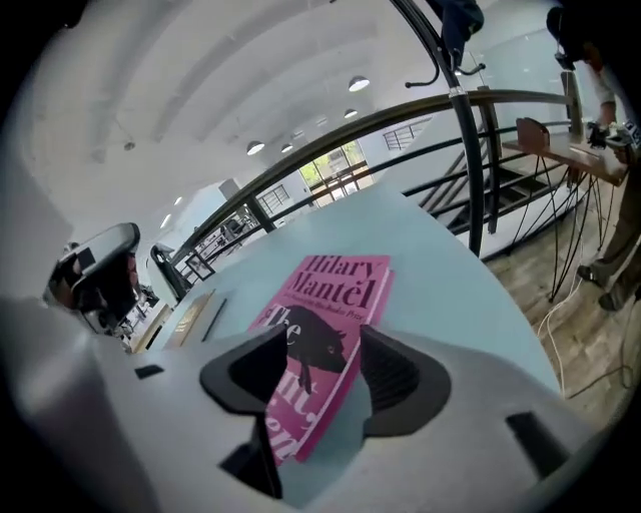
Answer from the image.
Question: Find the distance between the point at (433, 276) and the camera.
Answer: 16.7 centimetres

Question: What distance separates the point at (427, 131) from the camera?
Answer: 146.8 centimetres

Question: How far are the pink book at pixel (326, 321) and the point at (282, 128) from each other?
Answer: 674.0 centimetres

